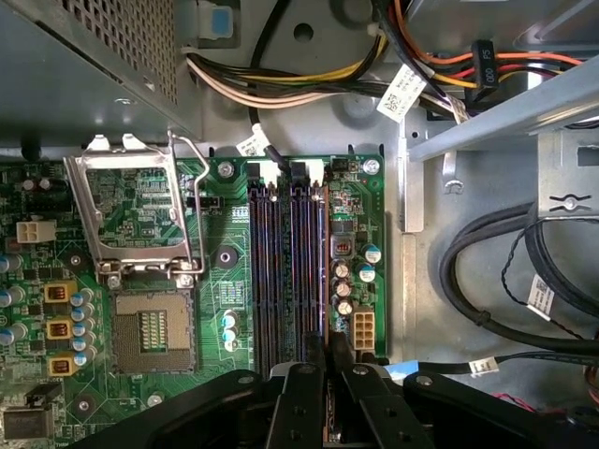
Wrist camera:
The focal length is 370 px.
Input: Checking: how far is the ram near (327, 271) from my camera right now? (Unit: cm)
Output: Looks like 17.7 cm.
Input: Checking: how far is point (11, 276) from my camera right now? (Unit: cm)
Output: Looks like 18.3 cm.
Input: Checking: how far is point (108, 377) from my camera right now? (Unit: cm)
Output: Looks like 18.7 cm.
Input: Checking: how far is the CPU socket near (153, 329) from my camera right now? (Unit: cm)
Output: Looks like 18.5 cm.
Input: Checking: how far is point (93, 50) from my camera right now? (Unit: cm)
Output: Looks like 8.6 cm.
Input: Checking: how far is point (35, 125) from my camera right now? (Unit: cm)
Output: Looks like 14.5 cm.
